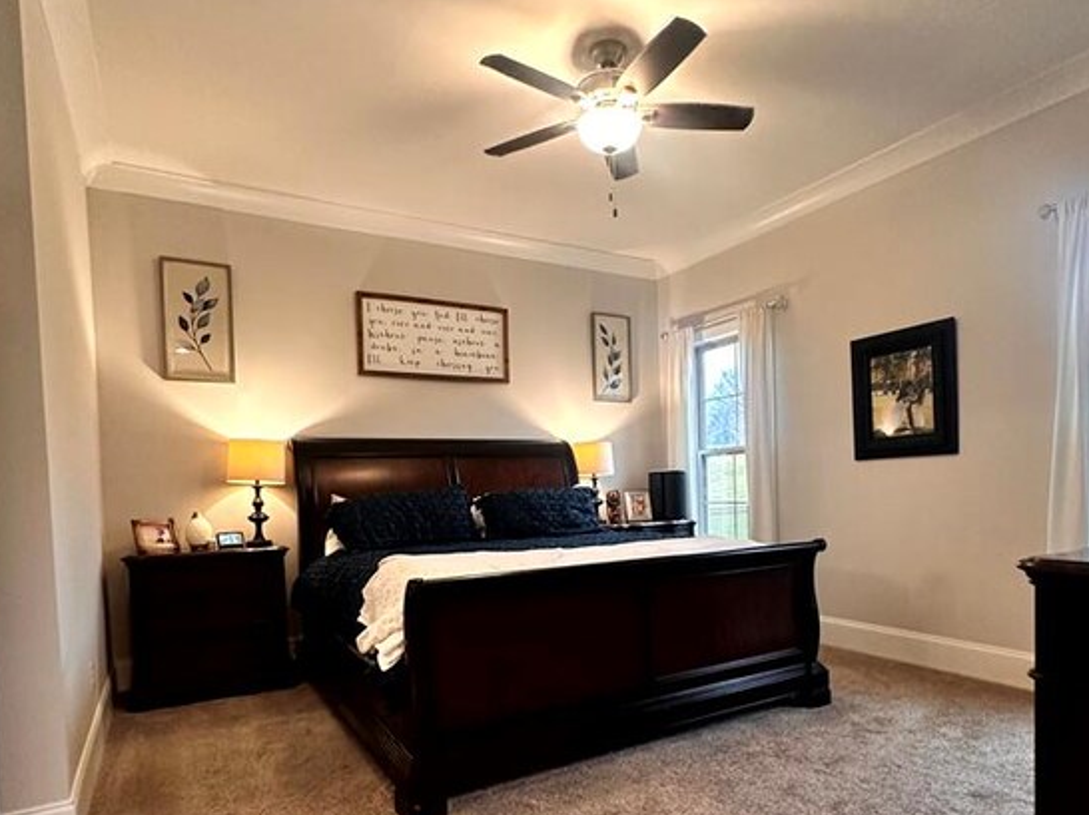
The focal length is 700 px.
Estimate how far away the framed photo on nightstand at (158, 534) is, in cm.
384.6
